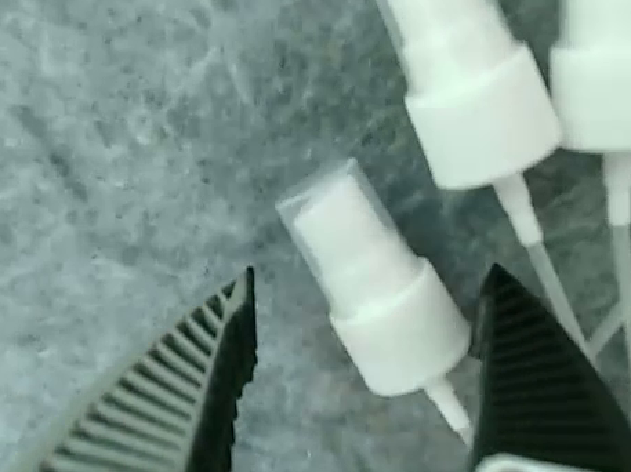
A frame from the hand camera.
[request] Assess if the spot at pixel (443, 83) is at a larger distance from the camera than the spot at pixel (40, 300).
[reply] No
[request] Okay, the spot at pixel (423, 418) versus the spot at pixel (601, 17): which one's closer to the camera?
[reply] The spot at pixel (601, 17)
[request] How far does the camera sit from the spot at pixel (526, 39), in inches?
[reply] Approx. 4.9 inches
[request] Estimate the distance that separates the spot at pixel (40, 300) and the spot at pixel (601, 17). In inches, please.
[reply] Approx. 5.0 inches
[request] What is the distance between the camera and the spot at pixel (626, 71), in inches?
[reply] Approx. 4.1 inches
